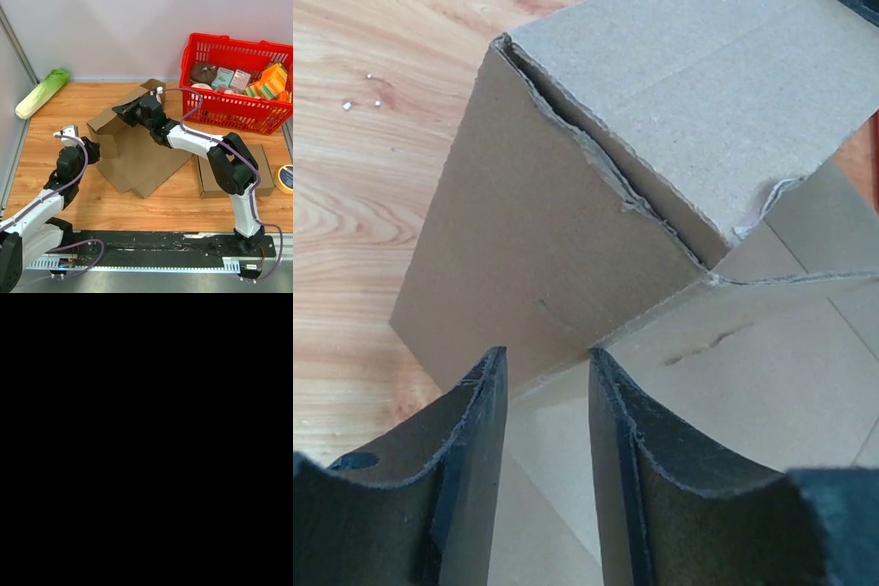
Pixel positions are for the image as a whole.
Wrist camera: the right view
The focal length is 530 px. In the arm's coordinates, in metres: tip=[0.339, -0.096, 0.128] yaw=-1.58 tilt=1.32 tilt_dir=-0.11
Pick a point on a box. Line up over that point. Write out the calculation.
Box: pixel (537, 244)
Spot straight below the gripper: (458, 425)
Error right in the image: about -0.010 m, after correcting for the viewing angle (in raw pixels, the point is right of the landing spot)
Error up in the image: about 0.024 m
Image right, in the arm's axes = (cos(yaw), sin(yaw)) = (cos(-1.58), sin(-1.58)) = (-0.009, -1.000)
Image up, in the arm's axes = (-sin(yaw), cos(yaw)) = (1.000, -0.009)
Move = error right * image right + error up * image up = -0.010 * (-0.009, -1.000) + 0.024 * (1.000, -0.009) = (0.024, 0.010) m
Goal = tip + move = (0.339, -0.096) + (0.024, 0.010) = (0.363, -0.086) m
Distance to move = sqrt(0.024^2 + 0.010^2) = 0.026 m
Already lined up (within 0.02 m)? 0.026 >= 0.02, so no
